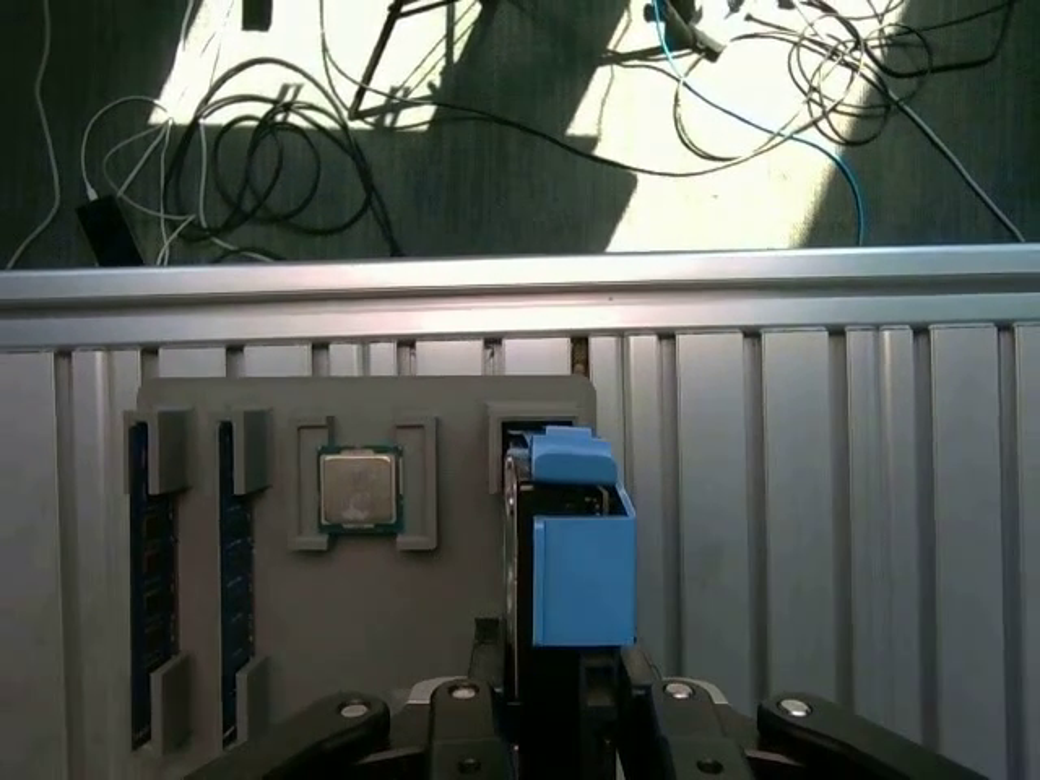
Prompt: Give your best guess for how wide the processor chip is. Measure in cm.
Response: 3.3 cm

